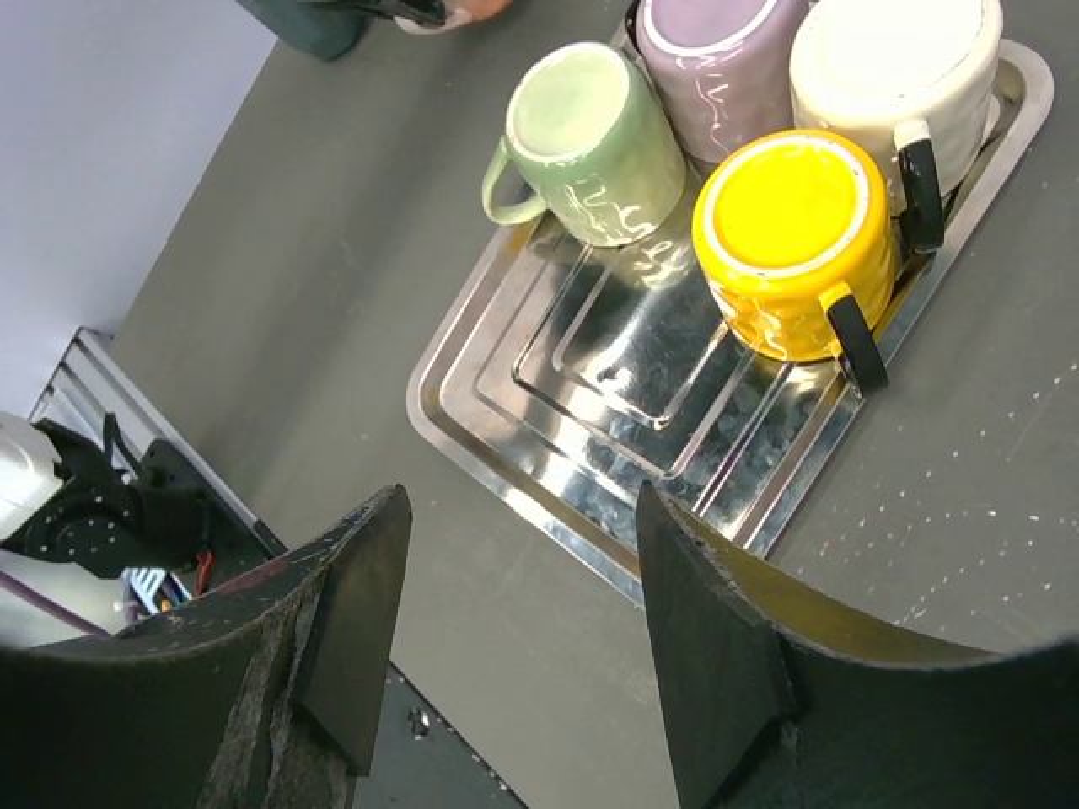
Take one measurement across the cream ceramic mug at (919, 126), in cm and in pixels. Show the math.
Actual span ≈ 8.3 cm
Opposite edges: (798, 126), (985, 126)
Span in the image = 985 − 798 = 187 px
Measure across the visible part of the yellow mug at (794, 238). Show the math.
Actual span ≈ 11.2 cm
Opposite edges: (794, 130), (794, 359)
Span in the image = 359 − 130 = 229 px
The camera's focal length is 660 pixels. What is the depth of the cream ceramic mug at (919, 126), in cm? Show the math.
Depth = focal length × actual span ÷ span in the image = 660 × 8.3 ÷ 187 = 29.3 cm
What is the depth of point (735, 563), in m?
0.099
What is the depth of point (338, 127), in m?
0.572
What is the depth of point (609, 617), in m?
0.375
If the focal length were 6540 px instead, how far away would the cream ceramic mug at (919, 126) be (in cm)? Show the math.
Depth = focal length × actual span ÷ span in the image = 6540 × 8.3 ÷ 187 = 290.3 cm
